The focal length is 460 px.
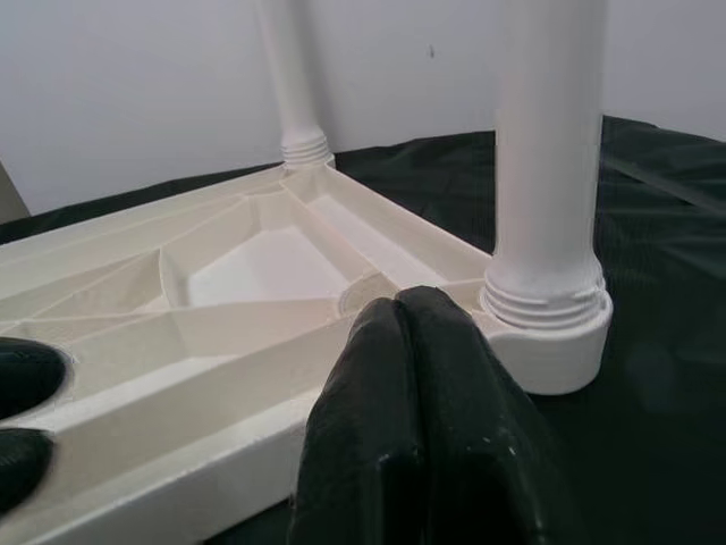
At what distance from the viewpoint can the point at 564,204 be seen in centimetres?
16.5

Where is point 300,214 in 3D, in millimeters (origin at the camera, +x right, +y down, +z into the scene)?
(-50, -42, 368)

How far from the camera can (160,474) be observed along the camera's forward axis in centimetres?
15.3

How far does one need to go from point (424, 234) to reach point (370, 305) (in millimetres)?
199

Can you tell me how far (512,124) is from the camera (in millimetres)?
162

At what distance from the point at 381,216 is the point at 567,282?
0.587 ft

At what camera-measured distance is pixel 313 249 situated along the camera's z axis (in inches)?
13.39

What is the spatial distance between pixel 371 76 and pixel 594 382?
439 mm

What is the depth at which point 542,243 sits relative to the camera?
0.172 metres

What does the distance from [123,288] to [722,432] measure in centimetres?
32.1

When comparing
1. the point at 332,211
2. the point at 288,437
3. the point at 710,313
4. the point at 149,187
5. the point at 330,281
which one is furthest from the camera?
the point at 149,187

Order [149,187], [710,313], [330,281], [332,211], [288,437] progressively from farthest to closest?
[149,187] > [332,211] > [330,281] > [710,313] > [288,437]

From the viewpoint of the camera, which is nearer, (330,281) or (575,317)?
(575,317)

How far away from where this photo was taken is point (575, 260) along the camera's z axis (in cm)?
17.4

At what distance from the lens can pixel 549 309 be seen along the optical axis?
6.92 inches

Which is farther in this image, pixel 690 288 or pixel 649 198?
pixel 649 198

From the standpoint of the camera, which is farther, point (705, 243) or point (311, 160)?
point (311, 160)

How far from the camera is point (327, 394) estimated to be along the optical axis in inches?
2.66

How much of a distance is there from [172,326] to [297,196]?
173 millimetres

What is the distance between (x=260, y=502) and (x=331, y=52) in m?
0.482

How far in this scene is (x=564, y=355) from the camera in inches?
6.97

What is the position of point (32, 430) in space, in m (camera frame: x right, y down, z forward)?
(-0.086, 0.043, 0.119)

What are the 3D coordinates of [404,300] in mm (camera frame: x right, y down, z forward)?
(9, 7, 93)
